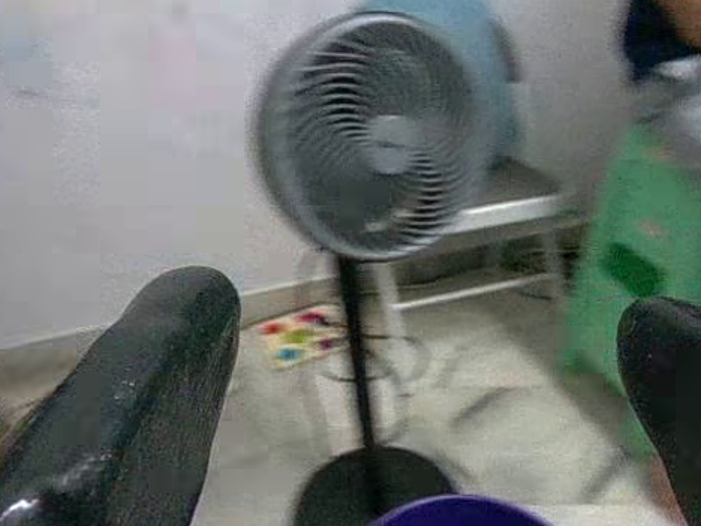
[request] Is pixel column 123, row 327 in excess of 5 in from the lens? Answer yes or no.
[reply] no
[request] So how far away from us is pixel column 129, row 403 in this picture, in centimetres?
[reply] I'd say 6.3 cm.
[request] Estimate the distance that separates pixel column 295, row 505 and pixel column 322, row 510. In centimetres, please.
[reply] That's roughly 5.0 cm.
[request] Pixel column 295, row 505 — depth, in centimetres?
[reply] That's 102.2 cm.
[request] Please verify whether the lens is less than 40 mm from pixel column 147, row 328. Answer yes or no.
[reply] no
